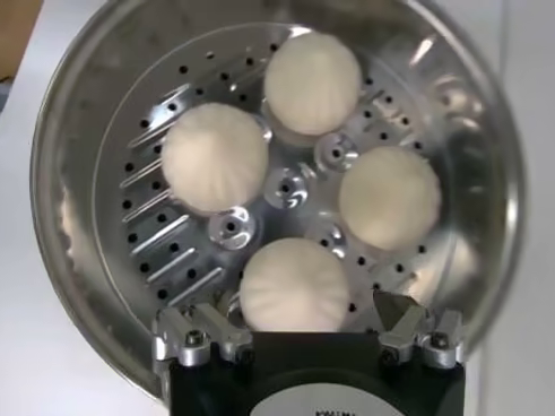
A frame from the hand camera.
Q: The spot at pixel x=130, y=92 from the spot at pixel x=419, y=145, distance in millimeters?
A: About 233 mm apart.
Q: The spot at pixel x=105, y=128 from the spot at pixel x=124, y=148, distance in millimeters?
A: About 20 mm apart.
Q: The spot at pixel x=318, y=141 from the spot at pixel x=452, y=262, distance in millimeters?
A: About 137 mm apart.
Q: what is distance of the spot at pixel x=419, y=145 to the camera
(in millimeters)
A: Looks like 299 mm.
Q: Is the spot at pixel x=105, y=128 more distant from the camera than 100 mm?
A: Yes.
